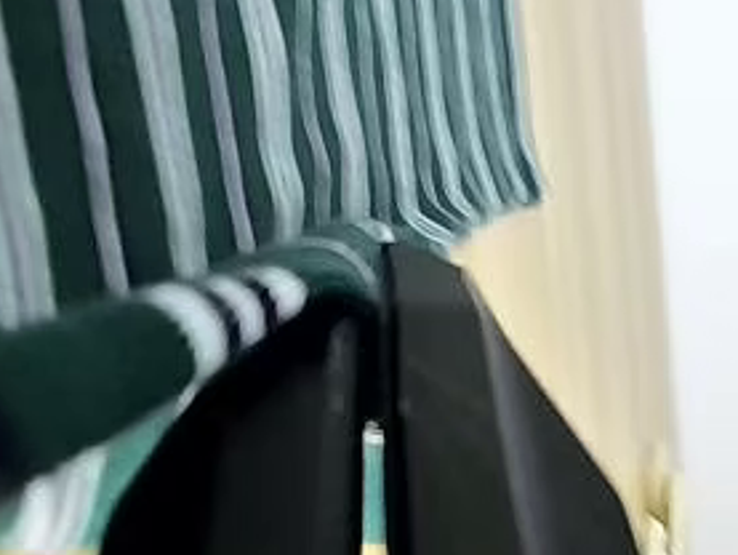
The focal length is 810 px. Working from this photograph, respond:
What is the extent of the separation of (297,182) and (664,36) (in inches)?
21.88

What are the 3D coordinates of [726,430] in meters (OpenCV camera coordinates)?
(0.298, 0.127, 0.733)

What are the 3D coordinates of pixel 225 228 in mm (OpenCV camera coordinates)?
(-31, -11, 172)

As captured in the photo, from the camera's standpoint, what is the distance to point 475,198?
30.9cm

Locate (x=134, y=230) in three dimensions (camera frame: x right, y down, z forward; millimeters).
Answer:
(-43, -9, 146)

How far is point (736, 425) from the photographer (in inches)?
28.72

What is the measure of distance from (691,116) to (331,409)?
26.42 inches

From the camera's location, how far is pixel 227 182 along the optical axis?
0.567ft

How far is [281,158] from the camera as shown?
0.634ft

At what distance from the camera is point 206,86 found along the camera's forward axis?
16.9 centimetres

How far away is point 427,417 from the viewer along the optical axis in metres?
0.068

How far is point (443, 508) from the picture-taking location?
0.062 metres

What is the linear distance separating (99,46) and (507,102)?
22.5 cm

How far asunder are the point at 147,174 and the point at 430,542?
109 mm

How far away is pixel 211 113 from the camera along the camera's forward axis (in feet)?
0.556

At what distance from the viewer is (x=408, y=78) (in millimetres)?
256
